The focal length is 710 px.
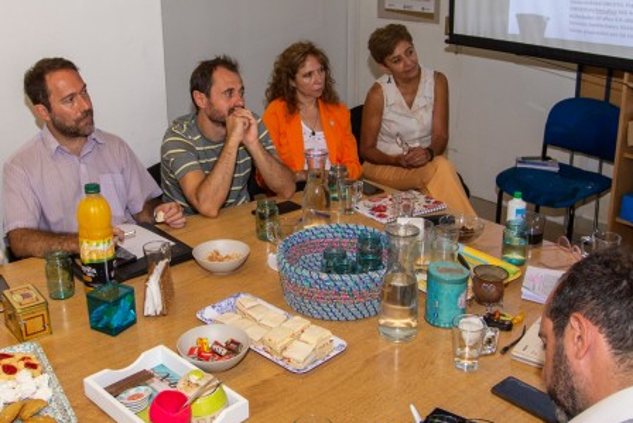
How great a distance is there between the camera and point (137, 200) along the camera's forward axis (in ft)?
10.7

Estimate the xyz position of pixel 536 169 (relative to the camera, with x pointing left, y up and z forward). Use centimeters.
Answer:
(-133, 27, 434)

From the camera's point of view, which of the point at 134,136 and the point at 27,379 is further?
the point at 134,136

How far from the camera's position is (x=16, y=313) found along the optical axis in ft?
6.50

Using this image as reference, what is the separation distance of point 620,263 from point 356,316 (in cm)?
83

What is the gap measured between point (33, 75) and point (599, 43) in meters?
2.88

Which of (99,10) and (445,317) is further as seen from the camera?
(99,10)

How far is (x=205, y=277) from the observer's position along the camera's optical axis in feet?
7.83

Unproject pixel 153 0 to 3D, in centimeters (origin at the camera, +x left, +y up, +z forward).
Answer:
(93, 121, 393)

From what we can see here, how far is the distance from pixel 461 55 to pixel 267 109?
7.99 ft

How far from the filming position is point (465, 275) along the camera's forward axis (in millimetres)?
2045

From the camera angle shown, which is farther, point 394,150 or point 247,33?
point 247,33

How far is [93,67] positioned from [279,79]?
1046 millimetres

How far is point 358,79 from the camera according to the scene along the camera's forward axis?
6.34 meters

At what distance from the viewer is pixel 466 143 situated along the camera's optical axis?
5.74m

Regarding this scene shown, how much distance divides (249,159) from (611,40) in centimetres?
205

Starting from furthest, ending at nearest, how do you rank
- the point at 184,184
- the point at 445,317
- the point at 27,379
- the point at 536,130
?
1. the point at 536,130
2. the point at 184,184
3. the point at 445,317
4. the point at 27,379

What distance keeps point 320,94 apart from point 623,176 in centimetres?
192

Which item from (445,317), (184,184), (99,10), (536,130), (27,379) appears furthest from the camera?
(536,130)

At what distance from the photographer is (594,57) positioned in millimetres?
3843

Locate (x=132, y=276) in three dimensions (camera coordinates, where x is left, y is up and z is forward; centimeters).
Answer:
(62, -21, 236)

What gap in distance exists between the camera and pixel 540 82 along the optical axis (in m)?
5.07

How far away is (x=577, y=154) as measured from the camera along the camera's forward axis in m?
4.99
